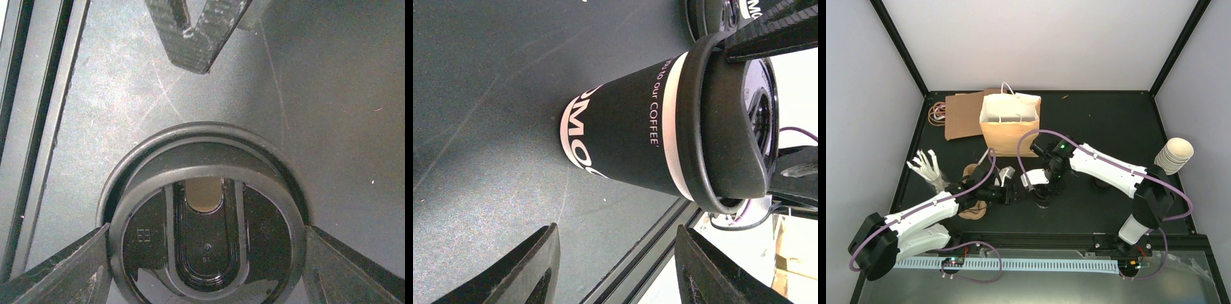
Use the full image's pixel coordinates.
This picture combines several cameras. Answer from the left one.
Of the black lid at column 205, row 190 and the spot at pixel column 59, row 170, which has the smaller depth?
black lid at column 205, row 190
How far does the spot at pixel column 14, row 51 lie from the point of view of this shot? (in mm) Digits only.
197
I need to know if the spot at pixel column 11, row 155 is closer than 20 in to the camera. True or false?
true
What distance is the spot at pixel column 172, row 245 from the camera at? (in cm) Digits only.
8.8
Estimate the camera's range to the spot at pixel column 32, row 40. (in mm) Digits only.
195
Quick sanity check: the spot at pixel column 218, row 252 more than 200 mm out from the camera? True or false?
false
